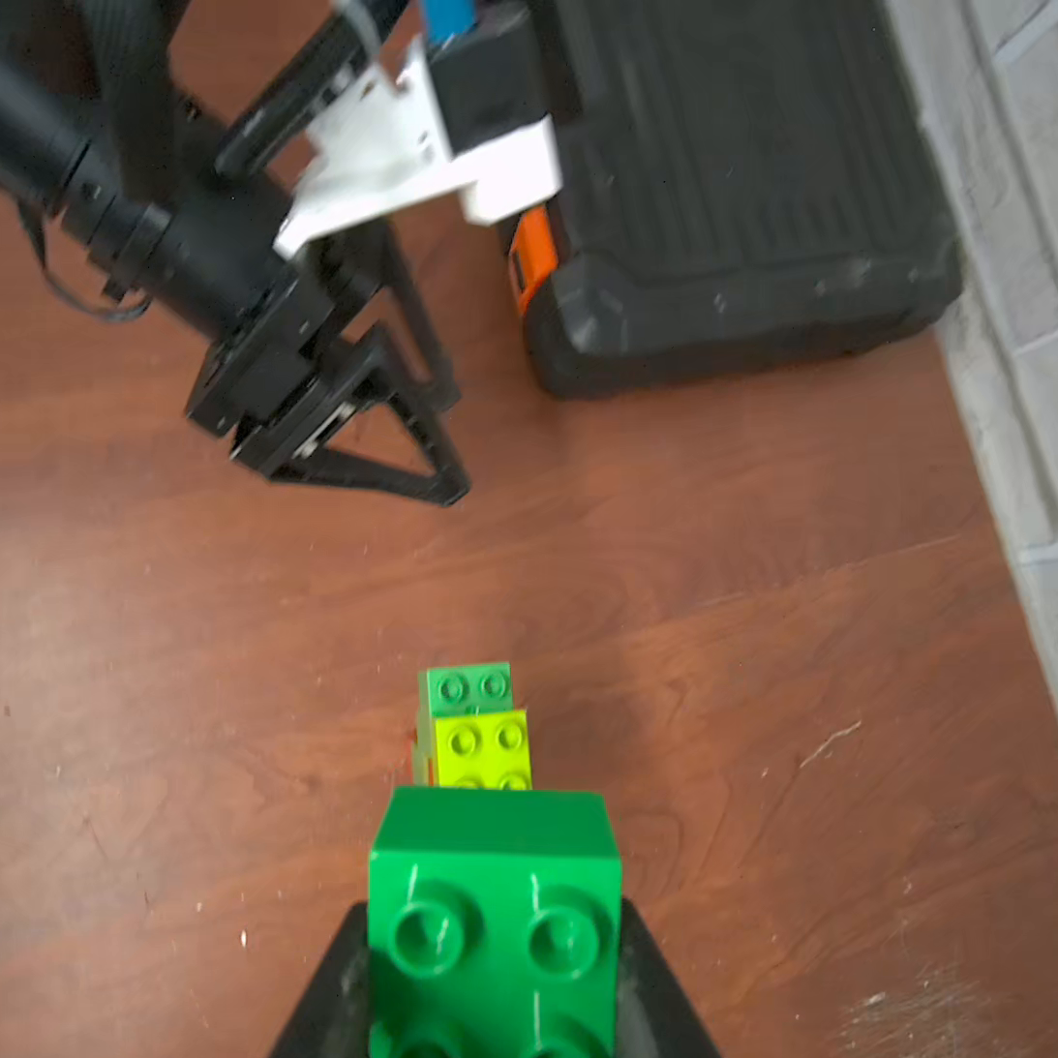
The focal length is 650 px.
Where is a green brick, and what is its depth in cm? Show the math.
Pixel: (459, 691)
Endpoints: (420, 694), (511, 686)
Apparent span = √((511 − 420)² + (694 − 686)²) = 91 px
Physical span ≈ 3.4 cm
Distance from the camera = focal length × physical span ÷ apparent span = 650 × 3.4 ÷ 91 = 24.3 cm
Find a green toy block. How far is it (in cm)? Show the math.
Pixel: (498, 873)
Endpoints: (369, 945), (617, 955)
Apparent span = √((617 − 369)² + (955 − 945)²) = 248 px
Physical span ≈ 3.2 cm
Distance from the camera = focal length × physical span ÷ apparent span = 650 × 3.2 ÷ 248 = 8.4 cm
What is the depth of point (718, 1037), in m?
0.38
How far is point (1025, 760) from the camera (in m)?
0.46
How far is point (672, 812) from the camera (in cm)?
39.4
